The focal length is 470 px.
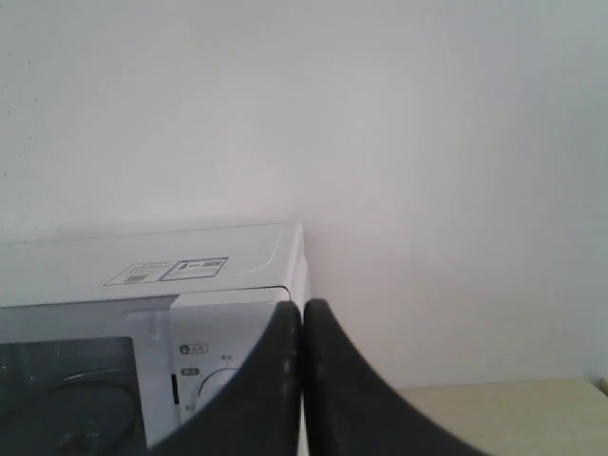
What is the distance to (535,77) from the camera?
56.8 centimetres

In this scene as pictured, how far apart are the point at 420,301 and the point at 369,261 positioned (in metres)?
0.089

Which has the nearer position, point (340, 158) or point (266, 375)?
point (266, 375)

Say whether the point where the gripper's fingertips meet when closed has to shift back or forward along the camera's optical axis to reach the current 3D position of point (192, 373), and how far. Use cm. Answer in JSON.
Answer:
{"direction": "forward", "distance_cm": 19.9}

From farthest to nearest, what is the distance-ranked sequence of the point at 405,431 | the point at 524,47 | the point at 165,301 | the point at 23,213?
the point at 23,213
the point at 524,47
the point at 165,301
the point at 405,431

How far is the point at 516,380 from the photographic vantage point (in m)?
0.647

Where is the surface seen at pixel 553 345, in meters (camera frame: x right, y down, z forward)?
(0.337, 0.185, 0.636)

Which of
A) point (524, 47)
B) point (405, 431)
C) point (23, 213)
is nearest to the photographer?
point (405, 431)

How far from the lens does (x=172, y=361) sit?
343 mm

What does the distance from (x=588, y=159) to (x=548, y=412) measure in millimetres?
315

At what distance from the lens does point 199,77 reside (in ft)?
1.922

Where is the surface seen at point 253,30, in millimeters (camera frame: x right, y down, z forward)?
(-60, -215, 571)

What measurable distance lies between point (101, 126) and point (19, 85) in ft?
0.377

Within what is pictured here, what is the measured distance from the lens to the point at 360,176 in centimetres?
60.0

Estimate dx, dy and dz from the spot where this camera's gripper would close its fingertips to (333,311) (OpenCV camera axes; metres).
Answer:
(0.043, 0.109, 0.518)

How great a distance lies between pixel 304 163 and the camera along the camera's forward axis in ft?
1.967

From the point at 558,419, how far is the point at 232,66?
0.578 m

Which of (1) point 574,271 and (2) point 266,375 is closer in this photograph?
(2) point 266,375

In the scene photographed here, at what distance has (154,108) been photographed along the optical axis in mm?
598

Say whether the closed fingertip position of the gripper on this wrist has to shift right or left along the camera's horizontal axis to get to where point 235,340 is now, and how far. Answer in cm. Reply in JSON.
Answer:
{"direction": "left", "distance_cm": 4.5}

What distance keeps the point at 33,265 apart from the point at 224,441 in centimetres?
50.4

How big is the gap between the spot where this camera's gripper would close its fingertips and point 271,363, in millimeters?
35

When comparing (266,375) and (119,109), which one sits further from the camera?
(119,109)

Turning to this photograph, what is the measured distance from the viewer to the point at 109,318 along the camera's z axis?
351 mm

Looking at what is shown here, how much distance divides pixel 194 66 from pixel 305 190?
8.15 inches

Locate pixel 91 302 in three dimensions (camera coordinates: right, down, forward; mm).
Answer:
(-156, 70, 349)

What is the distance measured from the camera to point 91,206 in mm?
629
